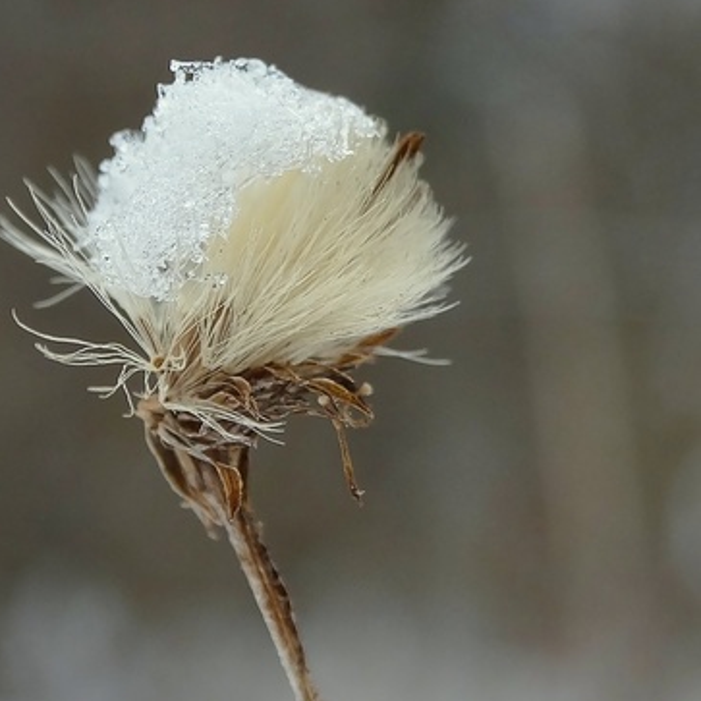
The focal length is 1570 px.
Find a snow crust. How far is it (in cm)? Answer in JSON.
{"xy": [205, 167], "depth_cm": 6.2}
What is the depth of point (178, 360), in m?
0.063
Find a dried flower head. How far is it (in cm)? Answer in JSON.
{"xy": [242, 261], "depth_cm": 6.3}
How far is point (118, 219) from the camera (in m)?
0.064
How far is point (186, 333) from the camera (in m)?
0.063
